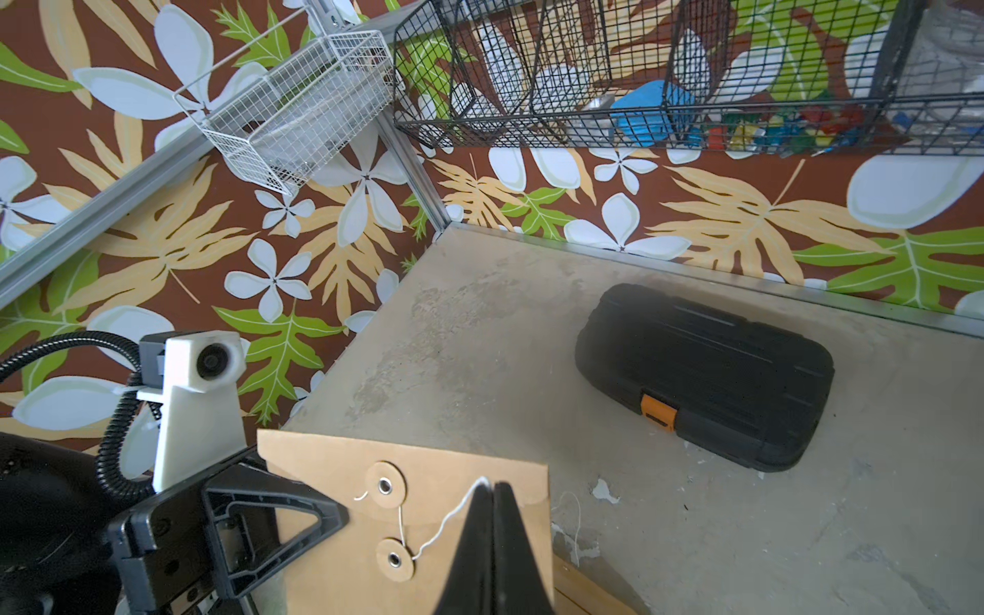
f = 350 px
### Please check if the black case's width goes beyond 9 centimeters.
Yes

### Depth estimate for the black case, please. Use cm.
Roughly 36.9 centimeters

